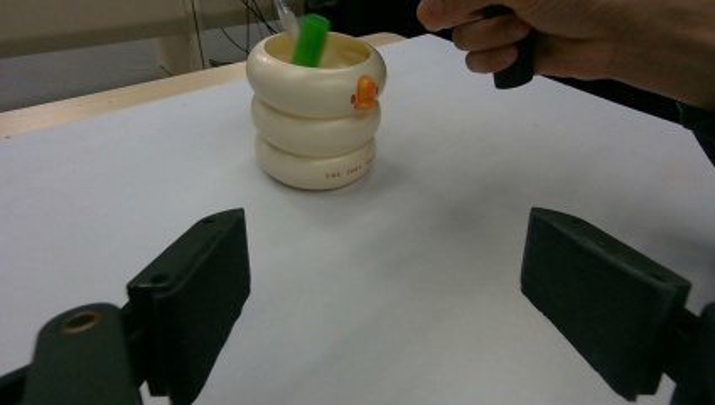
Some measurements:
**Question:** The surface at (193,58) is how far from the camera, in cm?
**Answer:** about 162 centimeters

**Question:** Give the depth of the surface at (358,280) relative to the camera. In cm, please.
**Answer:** about 24 centimeters

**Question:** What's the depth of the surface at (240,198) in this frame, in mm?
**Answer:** about 286 millimeters

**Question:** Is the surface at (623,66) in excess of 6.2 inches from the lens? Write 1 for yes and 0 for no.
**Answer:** 1

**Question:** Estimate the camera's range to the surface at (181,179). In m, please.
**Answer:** about 0.30 meters

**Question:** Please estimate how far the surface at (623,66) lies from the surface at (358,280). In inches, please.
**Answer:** about 8 inches

